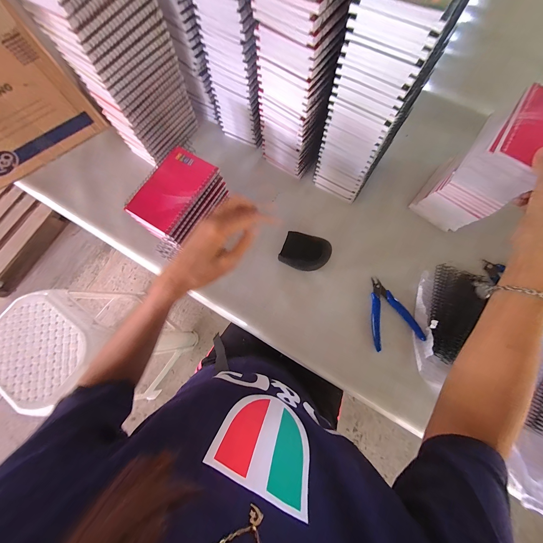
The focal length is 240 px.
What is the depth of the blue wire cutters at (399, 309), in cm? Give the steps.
Endpoints: (377, 279), (377, 352)
Physical size ≈ 12.7 cm
Size in the image = 352 - 279 = 73 px
Distance from the camera = focal length · physical size / size in the image = 240 · 12.7 / 73 = 41.8 cm
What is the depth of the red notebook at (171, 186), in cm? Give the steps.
Endpoints: (197, 156), (143, 226)
Physical size ≈ 13.4 cm
Size in the image = √((197 - 143)² + (226 - 156)²) = 88 px
Distance from the camera = focal length · physical size / size in the image = 240 · 13.4 / 88 = 36.5 cm
